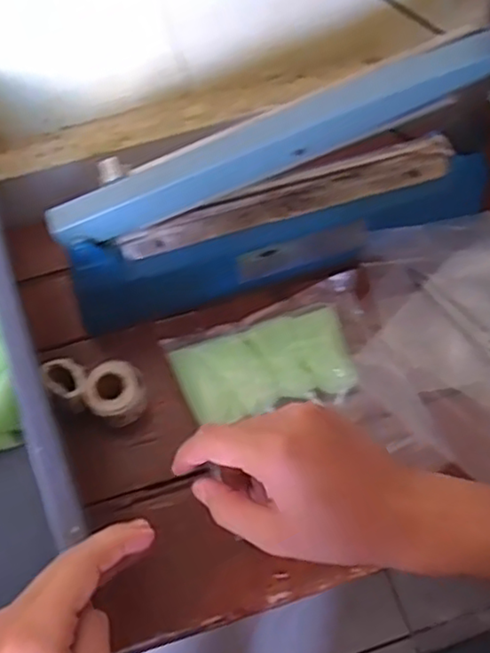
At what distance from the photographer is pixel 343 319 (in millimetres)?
590

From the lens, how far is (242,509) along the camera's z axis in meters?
0.334

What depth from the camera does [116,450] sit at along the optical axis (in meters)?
0.557

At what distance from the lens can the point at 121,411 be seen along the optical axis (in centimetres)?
54.2

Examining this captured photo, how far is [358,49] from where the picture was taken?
70.3 centimetres

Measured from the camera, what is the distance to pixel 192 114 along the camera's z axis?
0.681m

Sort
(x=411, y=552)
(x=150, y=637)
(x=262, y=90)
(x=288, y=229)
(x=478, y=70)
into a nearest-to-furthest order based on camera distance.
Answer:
(x=411, y=552)
(x=150, y=637)
(x=478, y=70)
(x=288, y=229)
(x=262, y=90)

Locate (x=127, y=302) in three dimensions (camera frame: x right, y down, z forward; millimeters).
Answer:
(-105, -21, 584)

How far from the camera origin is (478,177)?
23.92 inches

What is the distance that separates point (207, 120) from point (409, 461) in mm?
394

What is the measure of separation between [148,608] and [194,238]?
0.303 m

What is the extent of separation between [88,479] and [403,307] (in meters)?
0.323

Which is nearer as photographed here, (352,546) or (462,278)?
(352,546)

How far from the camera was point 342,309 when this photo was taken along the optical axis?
59.0cm

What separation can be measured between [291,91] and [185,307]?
0.926ft

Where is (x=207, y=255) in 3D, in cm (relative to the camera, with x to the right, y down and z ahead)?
(-3.3, -6.2, 57.9)

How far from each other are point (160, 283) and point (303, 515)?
0.313 metres

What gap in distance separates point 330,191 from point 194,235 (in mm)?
130

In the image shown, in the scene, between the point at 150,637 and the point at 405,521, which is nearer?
the point at 405,521

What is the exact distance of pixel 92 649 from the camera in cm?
27.6

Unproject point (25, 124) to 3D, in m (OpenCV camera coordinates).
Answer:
(-0.215, -0.197, 0.650)

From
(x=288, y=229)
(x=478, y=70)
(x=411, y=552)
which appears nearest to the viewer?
(x=411, y=552)

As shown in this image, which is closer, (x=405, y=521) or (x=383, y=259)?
(x=405, y=521)
